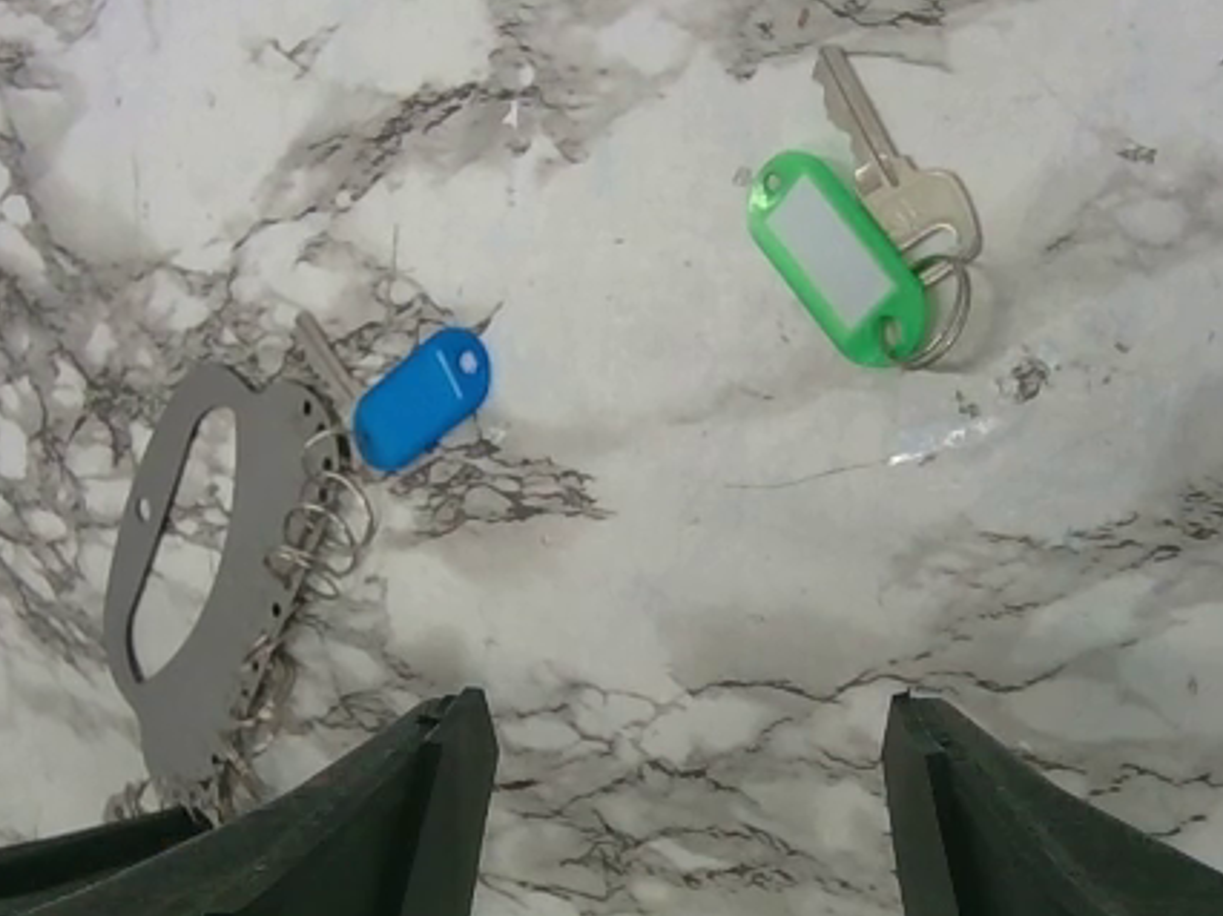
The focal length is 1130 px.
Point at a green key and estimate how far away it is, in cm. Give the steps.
Position in the image: (816, 231)
Opposite edges: (766, 167), (909, 354)
Apparent size = sqrt((909 - 766)**2 + (354 - 167)**2) = 235 px
Real size ~ 4.9 cm
Depth = focal length * real size / apparent size = 1130 * 4.9 / 235 = 23.6 cm
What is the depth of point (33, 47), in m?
0.355
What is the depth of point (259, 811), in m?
0.103
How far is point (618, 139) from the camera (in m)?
0.251
